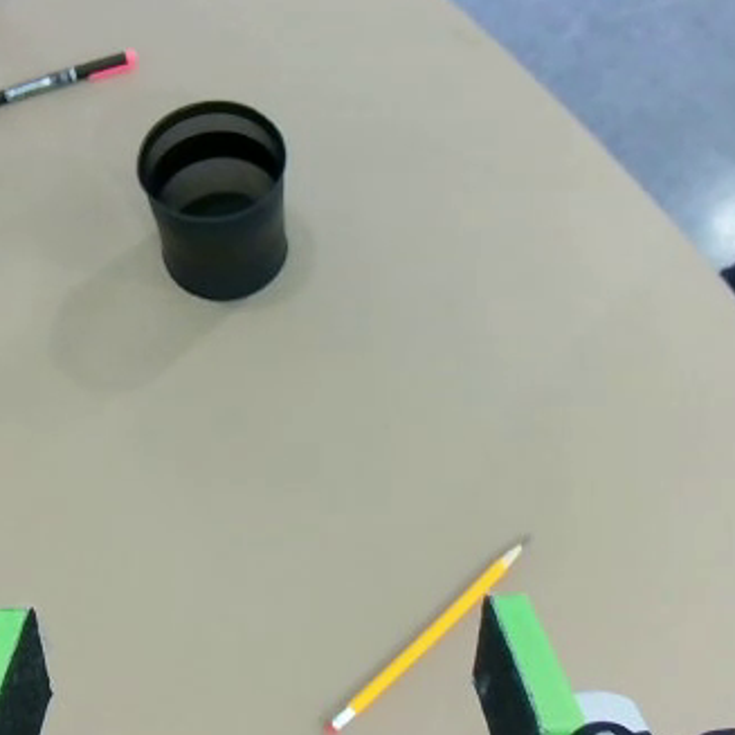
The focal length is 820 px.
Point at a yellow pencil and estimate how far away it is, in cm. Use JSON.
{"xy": [459, 608], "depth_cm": 43.9}
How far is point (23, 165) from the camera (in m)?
0.563
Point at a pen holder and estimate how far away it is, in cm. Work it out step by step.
Position in the image: (214, 156)
Opposite edges: (209, 102), (214, 299)
Apparent size = sqrt((214 - 209)^2 + (299 - 102)^2) = 197 px
True size: about 12.2 cm
Depth = focal length * true size / apparent size = 820 * 12.2 / 197 = 50.8 cm
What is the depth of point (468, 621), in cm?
44.1
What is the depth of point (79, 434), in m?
0.492
